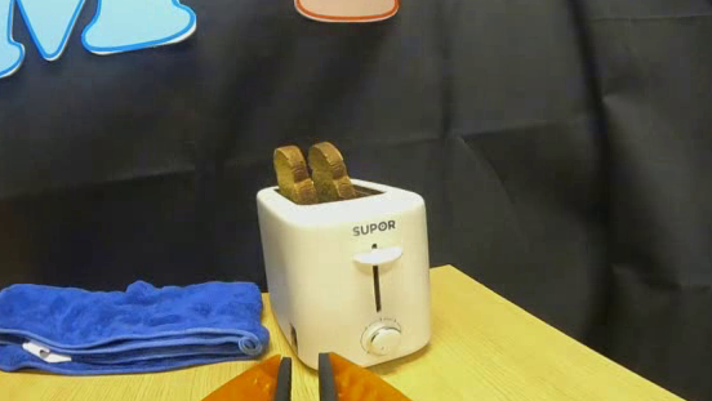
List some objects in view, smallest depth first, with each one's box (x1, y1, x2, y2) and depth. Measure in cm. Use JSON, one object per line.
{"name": "white toaster", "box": [257, 179, 431, 369], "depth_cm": 28.8}
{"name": "bread slice", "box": [273, 144, 317, 205], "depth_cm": 36.6}
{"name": "bread slice", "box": [310, 142, 356, 202], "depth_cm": 37.1}

